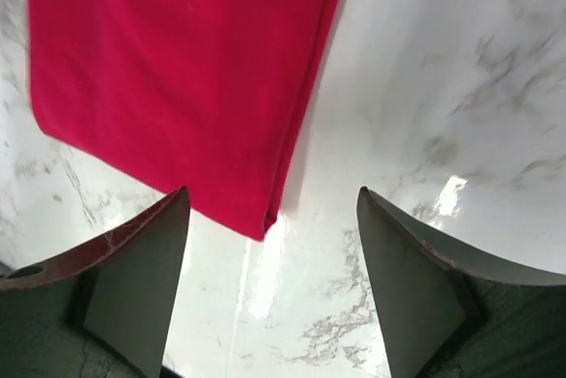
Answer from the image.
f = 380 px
Would you say the red cloth at column 179, row 25 is left or right of the gripper?
Answer: Left
Approach-axis distance from fingertips to the red cloth at column 179, row 25, please.
Answer: Roughly 2.7 inches
